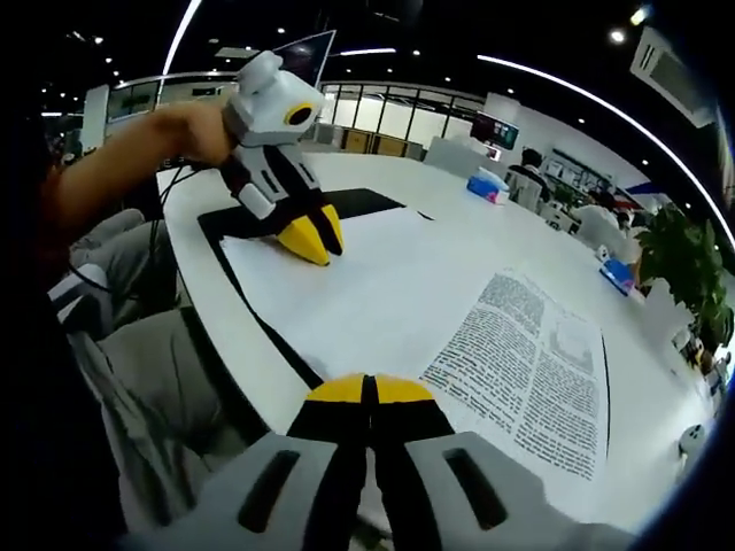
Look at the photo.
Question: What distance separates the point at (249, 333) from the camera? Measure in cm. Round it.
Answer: 14cm.

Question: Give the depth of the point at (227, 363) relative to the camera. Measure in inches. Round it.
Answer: 5in.

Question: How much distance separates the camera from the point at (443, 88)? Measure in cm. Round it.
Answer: 434cm.

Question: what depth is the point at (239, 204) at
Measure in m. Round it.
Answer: 0.30m.

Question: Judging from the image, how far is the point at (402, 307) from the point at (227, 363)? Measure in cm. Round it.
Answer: 13cm.

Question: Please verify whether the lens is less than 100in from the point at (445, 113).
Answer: Nope.

